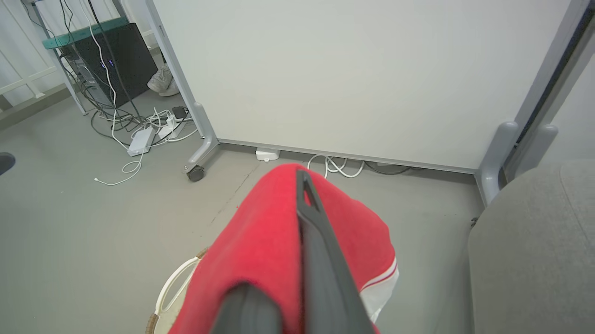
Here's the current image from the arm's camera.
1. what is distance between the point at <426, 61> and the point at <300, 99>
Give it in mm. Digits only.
343
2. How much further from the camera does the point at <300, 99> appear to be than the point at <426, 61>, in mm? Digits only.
188
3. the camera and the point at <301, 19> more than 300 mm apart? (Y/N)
Y.
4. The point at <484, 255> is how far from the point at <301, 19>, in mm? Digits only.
615
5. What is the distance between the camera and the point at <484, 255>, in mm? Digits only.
371
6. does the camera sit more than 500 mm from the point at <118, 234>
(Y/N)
Y.
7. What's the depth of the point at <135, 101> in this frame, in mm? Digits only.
1753
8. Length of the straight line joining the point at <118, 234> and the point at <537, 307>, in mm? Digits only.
1018
